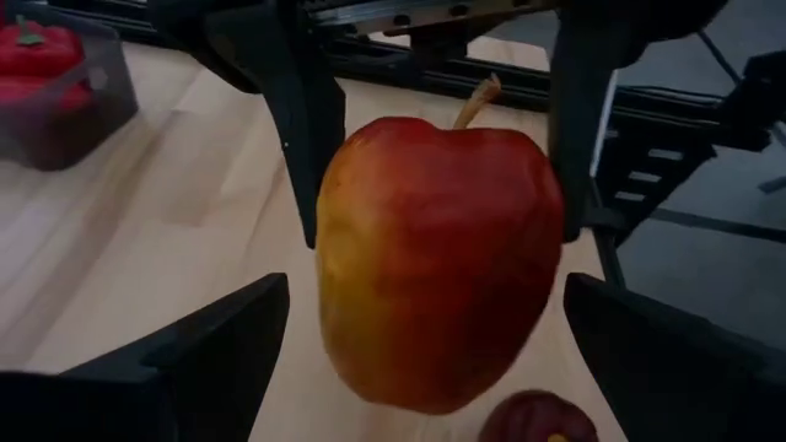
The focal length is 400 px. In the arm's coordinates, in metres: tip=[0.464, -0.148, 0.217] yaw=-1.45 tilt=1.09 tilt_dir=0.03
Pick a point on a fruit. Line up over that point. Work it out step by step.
Fruit: pixel (440, 203)
Spot straight below the gripper: (432, 294)
Offset right in the picture ≈ -0.004 m
Offset up in the picture ≈ 0.008 m
Picture right, in the arm's axes = (cos(yaw), sin(yaw)) = (cos(-1.45), sin(-1.45)) = (0.121, -0.993)
Picture up, in the arm's axes = (-sin(yaw), cos(yaw)) = (0.993, 0.121)
Move = offset right × picture right + offset up × picture up = -0.004 × (0.121, -0.993) + 0.008 × (0.993, 0.121) = (0.007, 0.005) m
New position = tip + move = (0.464, -0.148) + (0.007, 0.005) = (0.471, -0.143) m
Length of the move = √(0.007² + 0.005²) = 0.009 m
Lined up before the move (within 0.02 m)? 0.009 < 0.02, so yes
